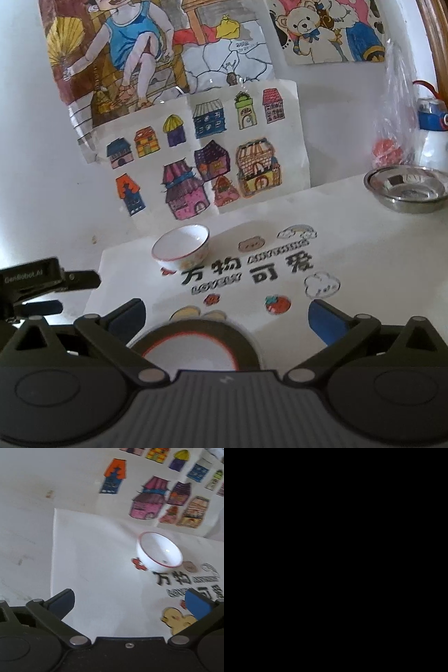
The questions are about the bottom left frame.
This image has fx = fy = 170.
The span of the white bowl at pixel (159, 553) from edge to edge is 8.4 centimetres.
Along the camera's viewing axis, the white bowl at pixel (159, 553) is 33.6 centimetres out.
